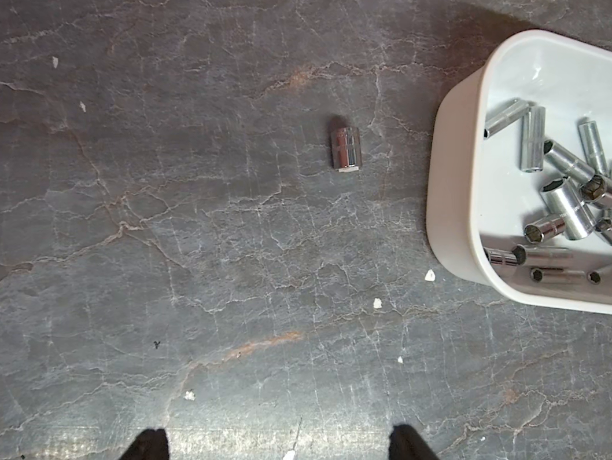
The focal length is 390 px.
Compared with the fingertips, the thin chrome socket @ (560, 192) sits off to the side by 22.5cm right.
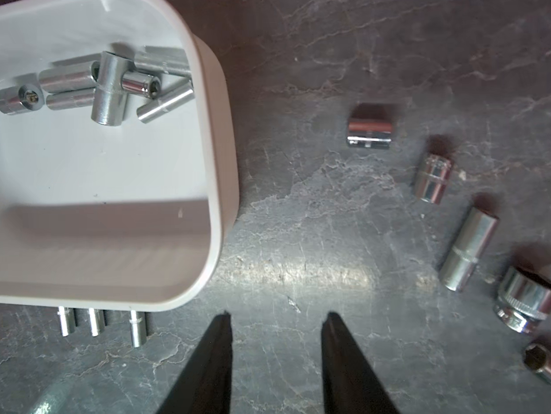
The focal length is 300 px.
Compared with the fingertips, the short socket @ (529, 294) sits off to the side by 14.0cm right.
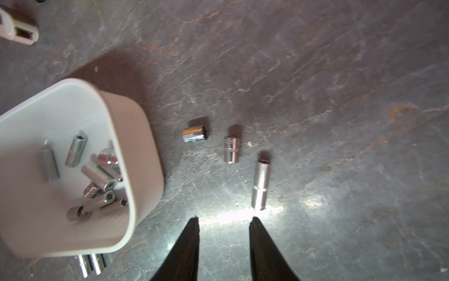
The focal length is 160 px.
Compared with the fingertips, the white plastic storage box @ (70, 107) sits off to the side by 19.1cm left.
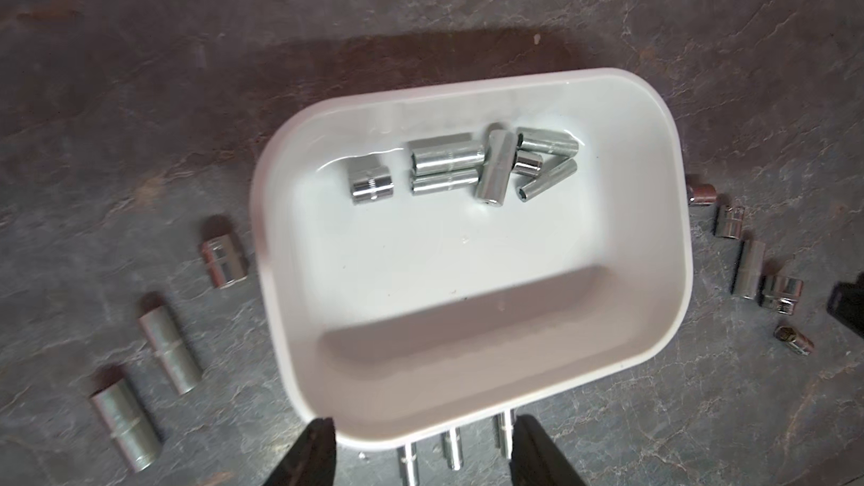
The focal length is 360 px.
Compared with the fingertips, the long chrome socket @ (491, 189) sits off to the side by 4.7cm right.
